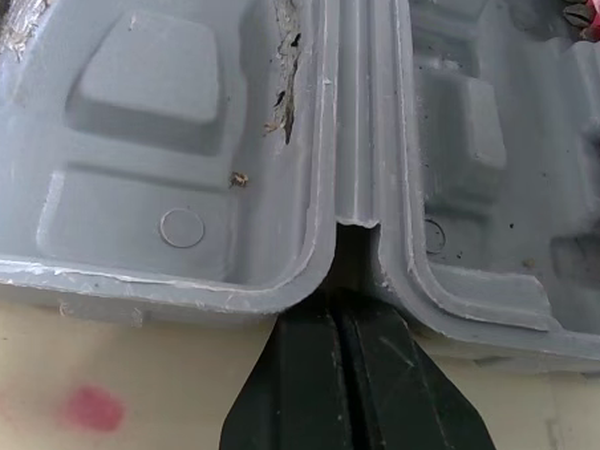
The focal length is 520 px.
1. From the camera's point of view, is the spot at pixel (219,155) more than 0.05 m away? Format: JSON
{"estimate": true}
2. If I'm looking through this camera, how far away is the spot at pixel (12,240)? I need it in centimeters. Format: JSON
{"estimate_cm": 8.7}
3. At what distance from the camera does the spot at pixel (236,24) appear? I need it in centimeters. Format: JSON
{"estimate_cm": 11.6}
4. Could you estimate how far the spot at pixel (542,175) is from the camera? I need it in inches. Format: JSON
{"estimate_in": 4.8}
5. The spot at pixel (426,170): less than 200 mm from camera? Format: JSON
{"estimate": true}
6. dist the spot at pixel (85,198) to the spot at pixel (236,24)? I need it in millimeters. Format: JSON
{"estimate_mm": 51}
